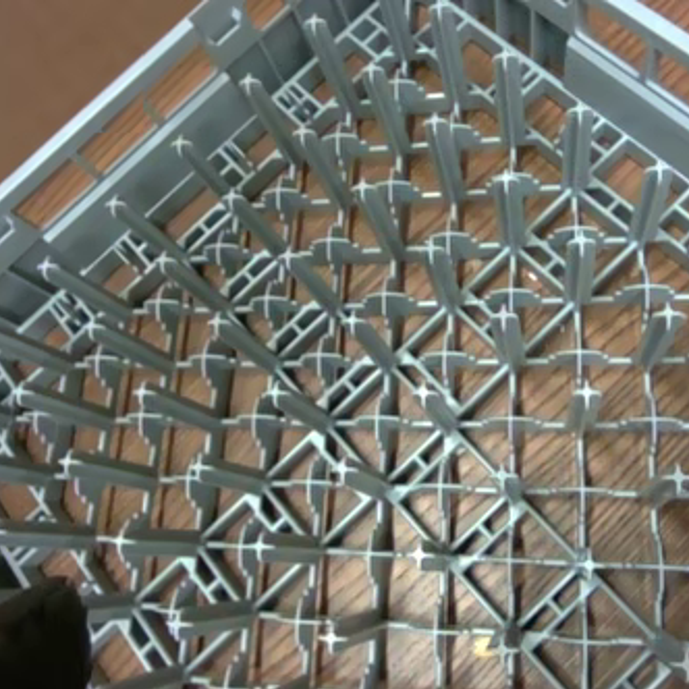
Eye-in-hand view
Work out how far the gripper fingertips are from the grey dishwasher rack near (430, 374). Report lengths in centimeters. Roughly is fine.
31 cm
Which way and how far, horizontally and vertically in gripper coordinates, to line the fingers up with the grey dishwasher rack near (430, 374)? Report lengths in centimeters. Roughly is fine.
right by 1 cm, down by 10 cm
